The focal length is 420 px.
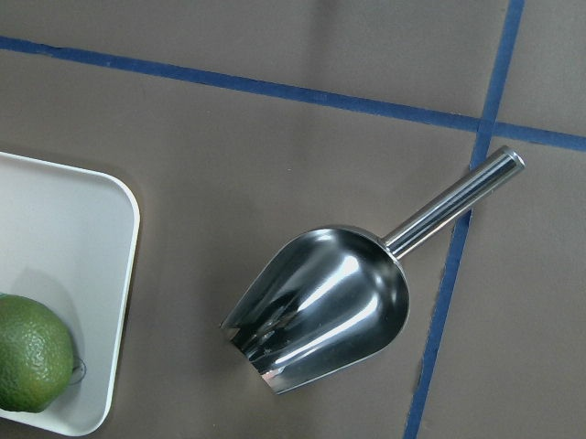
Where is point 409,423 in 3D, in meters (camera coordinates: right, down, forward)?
(0.092, 0.163, 0.335)

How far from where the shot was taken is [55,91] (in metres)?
0.339

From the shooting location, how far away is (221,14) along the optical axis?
31.7cm

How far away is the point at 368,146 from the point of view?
315 mm

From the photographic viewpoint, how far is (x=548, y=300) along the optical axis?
312mm

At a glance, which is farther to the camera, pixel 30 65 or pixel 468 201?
pixel 30 65

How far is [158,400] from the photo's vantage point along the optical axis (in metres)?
0.358

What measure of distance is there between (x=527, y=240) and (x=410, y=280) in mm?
88

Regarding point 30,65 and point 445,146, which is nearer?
point 445,146

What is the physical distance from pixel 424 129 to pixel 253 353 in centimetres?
21.3

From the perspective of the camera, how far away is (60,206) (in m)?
0.344

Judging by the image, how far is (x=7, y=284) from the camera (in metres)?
0.358

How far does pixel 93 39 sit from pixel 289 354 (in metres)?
0.287

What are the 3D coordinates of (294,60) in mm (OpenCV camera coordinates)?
(0, -117, 314)

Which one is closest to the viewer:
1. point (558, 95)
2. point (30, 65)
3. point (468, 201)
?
point (468, 201)

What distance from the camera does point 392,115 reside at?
0.310m

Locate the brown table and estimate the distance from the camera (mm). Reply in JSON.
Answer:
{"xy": [275, 164], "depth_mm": 325}

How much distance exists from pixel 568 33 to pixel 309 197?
0.212 metres
